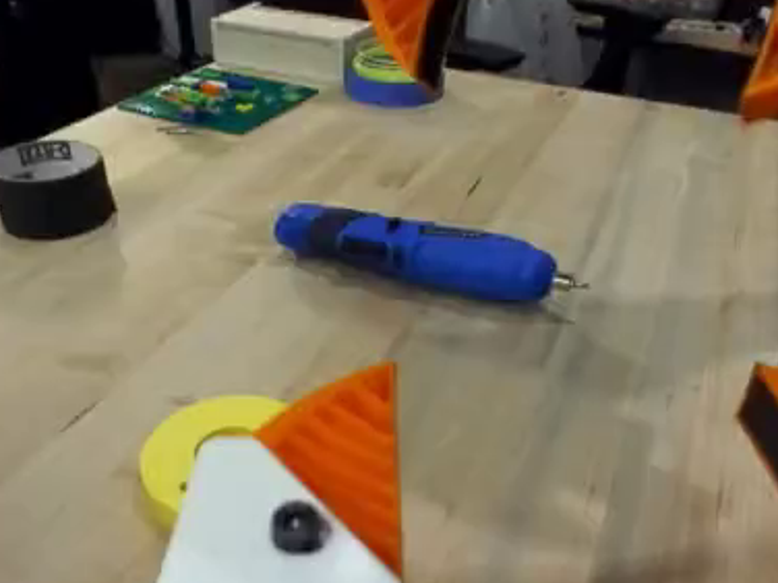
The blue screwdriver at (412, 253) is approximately 45 mm in width.
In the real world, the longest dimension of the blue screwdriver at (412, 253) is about 225 mm.
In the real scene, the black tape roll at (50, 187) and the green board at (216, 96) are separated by 347 mm, point to point.
